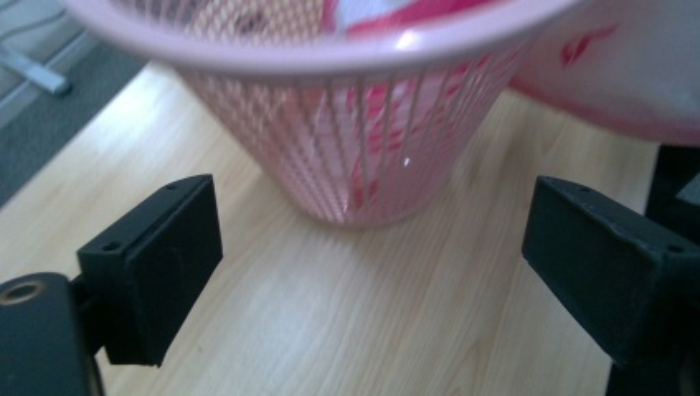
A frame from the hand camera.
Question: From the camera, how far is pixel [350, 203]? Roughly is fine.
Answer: 11 inches

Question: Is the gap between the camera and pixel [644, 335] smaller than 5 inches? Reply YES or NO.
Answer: YES

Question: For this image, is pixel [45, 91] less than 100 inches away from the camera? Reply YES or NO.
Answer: YES

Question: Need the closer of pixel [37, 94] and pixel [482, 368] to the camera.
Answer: Pixel [482, 368]

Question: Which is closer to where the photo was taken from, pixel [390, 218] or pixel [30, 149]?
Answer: Pixel [390, 218]

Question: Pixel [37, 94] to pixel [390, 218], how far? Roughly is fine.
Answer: 65 inches

